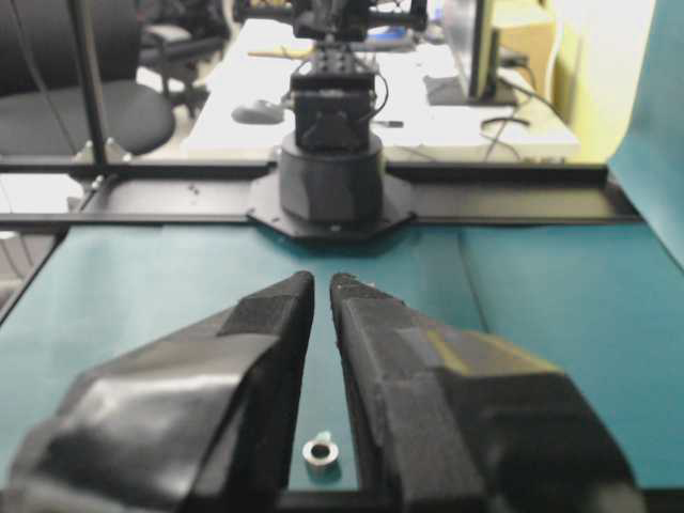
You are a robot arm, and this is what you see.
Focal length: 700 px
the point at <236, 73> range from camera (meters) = 1.28
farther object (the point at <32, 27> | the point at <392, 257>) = point at <32, 27>
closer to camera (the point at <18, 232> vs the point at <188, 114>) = point at <18, 232>
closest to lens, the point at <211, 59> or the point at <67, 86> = point at <67, 86>
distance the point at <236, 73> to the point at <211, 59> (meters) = 1.28
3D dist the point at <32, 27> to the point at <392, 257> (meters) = 1.12
